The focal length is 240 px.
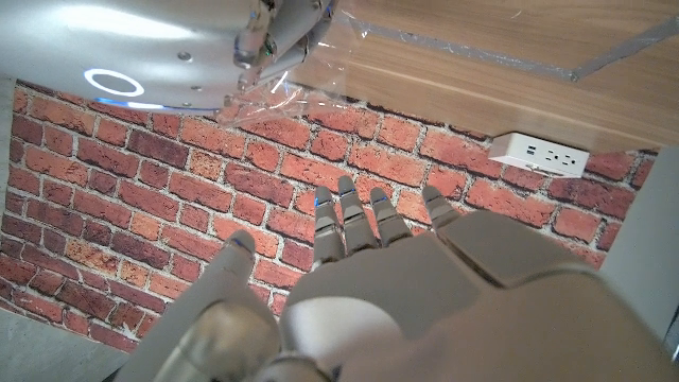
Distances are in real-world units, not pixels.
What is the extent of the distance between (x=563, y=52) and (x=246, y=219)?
616mm

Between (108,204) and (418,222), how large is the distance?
0.84 meters

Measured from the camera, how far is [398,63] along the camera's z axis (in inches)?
13.44

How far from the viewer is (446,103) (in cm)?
42.4

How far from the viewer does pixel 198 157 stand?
24.04 inches

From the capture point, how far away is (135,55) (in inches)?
3.94

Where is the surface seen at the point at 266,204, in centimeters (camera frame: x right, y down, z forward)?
(-17.1, 1.5, 60.0)

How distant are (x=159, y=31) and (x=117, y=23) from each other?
14 mm

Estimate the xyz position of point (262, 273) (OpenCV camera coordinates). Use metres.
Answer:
(-0.188, 0.182, 0.620)

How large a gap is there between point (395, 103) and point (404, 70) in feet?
0.47

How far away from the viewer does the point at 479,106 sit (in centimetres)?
39.8

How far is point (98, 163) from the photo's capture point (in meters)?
0.65

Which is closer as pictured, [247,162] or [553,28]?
[553,28]

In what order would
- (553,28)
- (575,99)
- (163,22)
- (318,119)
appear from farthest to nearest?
(318,119)
(575,99)
(553,28)
(163,22)

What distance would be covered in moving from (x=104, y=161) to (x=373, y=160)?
732mm

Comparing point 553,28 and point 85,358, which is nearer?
point 553,28

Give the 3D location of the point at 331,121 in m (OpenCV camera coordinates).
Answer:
(-0.007, -0.167, 0.563)

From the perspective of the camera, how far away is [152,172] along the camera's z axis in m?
0.63

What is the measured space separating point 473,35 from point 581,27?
0.08 m

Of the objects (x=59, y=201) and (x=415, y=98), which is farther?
(x=59, y=201)

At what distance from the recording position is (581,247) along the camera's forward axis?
52.6cm

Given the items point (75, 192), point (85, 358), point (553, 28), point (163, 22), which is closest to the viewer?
point (163, 22)

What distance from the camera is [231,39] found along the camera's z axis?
10.6 centimetres
